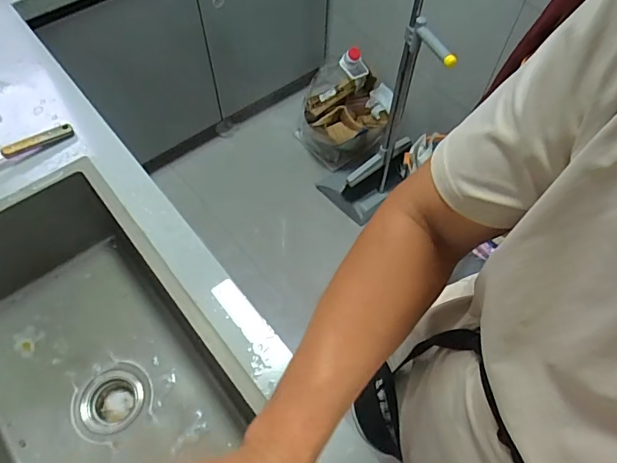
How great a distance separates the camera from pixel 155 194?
2.629ft

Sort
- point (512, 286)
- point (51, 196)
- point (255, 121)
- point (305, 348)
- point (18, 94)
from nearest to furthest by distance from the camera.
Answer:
point (512, 286) → point (305, 348) → point (51, 196) → point (18, 94) → point (255, 121)

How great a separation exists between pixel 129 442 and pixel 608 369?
78.2 cm

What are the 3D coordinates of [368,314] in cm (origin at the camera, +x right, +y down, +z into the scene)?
(5.1, 7.0, 38.6)

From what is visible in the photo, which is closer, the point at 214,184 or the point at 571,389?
the point at 571,389

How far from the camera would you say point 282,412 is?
0.364m

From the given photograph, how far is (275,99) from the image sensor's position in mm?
2086

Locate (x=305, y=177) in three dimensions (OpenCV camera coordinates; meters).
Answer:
(-0.012, -0.234, 1.987)

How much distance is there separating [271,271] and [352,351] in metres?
1.500

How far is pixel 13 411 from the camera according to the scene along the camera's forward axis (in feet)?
2.654

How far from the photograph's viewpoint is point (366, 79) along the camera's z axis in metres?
1.779

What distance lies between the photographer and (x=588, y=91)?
10.34 inches

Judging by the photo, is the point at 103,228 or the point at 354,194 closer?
the point at 103,228

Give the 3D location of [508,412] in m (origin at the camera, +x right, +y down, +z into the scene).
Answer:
(0.154, 0.139, 0.353)

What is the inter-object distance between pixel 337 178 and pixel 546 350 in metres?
1.626

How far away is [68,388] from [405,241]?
2.449ft

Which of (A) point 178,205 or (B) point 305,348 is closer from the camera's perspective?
(B) point 305,348

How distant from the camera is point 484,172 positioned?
0.330 meters

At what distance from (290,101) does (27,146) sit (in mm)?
1384

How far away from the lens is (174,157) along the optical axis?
6.285 ft

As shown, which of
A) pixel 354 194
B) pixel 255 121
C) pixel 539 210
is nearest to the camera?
pixel 539 210

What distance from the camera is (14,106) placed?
3.157ft

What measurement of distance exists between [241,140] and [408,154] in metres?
0.724
